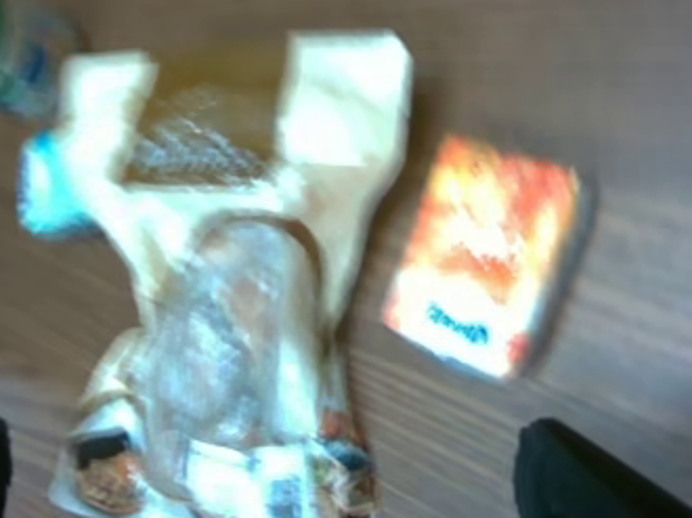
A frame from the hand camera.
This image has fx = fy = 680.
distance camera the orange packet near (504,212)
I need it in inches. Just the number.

9.2

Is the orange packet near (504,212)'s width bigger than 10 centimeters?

No.

